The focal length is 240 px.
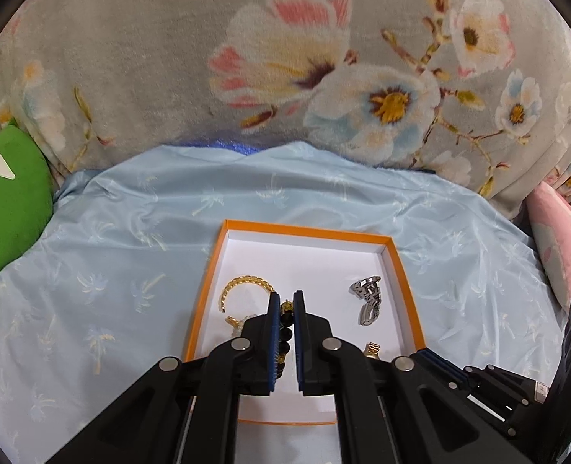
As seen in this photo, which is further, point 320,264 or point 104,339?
point 320,264

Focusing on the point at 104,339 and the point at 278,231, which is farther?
the point at 278,231

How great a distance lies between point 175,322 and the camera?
20.0 centimetres

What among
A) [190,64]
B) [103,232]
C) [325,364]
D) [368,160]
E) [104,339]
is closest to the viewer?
[325,364]

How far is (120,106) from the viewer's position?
248 mm

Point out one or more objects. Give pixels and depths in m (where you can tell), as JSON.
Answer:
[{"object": "gold bangle", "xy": [244, 288]}, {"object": "silver watch", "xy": [368, 298], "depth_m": 0.235}]

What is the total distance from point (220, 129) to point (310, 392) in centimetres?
34.7

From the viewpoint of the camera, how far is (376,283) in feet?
0.793

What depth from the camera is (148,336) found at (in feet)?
0.598

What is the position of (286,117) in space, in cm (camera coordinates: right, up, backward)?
(0.1, 16.8, -31.7)

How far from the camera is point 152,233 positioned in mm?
270

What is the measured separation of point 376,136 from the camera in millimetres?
339

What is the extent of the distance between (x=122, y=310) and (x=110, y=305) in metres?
0.019

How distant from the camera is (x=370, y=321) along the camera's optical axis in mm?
218

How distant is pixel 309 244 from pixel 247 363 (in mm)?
219

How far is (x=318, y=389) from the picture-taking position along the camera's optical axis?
67mm

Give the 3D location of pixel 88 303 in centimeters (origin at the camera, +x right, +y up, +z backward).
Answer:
(-22.2, -7.9, -18.7)

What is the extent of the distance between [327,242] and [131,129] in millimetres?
340
